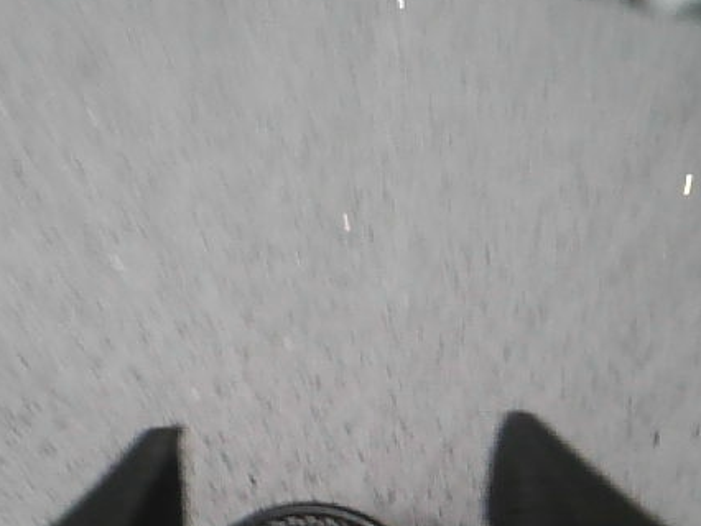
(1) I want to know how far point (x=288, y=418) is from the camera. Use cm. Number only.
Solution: 37.0
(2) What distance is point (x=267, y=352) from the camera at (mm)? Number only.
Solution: 387
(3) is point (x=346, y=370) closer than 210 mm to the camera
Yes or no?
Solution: No
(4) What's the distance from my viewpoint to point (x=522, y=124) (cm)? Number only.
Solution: 45.7
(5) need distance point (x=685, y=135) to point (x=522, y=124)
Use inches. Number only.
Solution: 3.5
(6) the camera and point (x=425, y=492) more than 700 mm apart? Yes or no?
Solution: No
